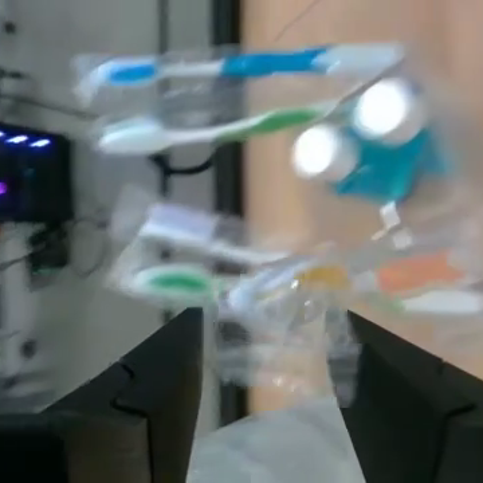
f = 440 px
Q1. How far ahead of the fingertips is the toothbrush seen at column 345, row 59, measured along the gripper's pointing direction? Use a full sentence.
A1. In the pointing direction, the distance still to close between the jaws and the toothbrush seen at column 345, row 59 is 0.154 metres.

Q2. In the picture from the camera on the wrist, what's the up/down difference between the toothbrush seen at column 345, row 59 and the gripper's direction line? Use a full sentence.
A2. In the tool frame, the up-or-down offset from the tool line to the toothbrush seen at column 345, row 59 is 0.070 metres up.

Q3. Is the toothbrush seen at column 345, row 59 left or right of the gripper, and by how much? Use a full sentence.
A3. For the fingers to line up with the toothbrush seen at column 345, row 59, the hand should shift 0.055 metres to the right.

